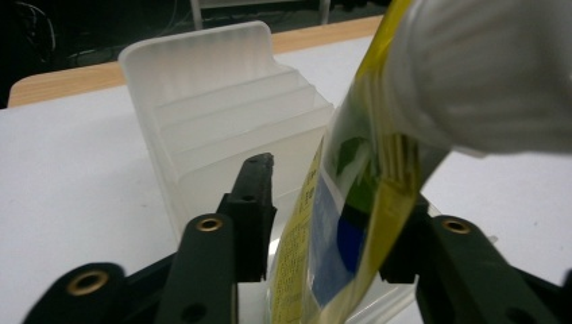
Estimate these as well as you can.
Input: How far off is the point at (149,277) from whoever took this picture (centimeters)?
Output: approximately 6.5 cm
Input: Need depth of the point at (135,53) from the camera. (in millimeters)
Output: approximately 213 mm
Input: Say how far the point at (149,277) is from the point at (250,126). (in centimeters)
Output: approximately 18.5 cm
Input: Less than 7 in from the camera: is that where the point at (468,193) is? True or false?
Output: false
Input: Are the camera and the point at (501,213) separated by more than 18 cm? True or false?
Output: true
